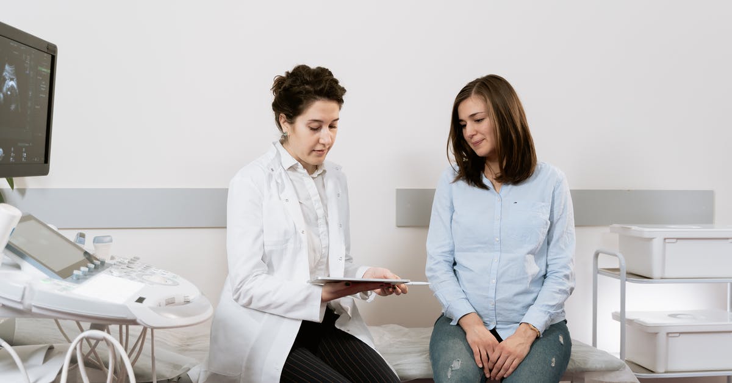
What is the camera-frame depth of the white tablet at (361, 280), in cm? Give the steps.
Edges: (311, 281), (410, 280)
True size across the line of sight: about 22.4 cm
Size in the image = sqrt((410 - 311)^2 + (281 - 280)^2) = 99 px
Focal length: about 600 px
Distance = focal length * true size / size in the image = 600 * 22.4 / 99 = 135.8 cm
